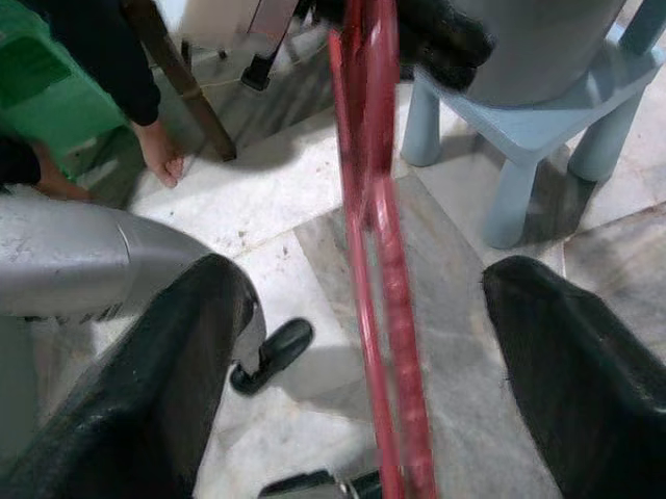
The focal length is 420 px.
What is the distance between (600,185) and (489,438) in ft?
1.873

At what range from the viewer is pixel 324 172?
1025 millimetres

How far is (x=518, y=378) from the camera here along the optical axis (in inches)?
3.53

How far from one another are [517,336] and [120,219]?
33.5 centimetres

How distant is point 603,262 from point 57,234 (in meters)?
0.900

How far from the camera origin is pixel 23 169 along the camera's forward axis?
3.100 ft

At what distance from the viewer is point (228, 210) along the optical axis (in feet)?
3.381

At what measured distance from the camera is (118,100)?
35.62 inches

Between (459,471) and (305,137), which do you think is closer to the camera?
(459,471)

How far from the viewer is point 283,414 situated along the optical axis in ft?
2.645

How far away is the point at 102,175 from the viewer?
1162 mm

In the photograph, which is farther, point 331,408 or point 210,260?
point 331,408

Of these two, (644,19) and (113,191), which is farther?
(113,191)

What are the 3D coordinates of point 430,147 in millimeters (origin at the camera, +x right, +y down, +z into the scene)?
(210, -218, 930)

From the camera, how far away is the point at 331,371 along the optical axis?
2.712ft

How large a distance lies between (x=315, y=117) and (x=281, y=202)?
0.259m

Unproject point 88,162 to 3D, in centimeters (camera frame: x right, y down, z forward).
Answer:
(-70.3, -23.8, 119.2)

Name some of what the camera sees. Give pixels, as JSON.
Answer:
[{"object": "red bar", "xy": [381, 312]}]
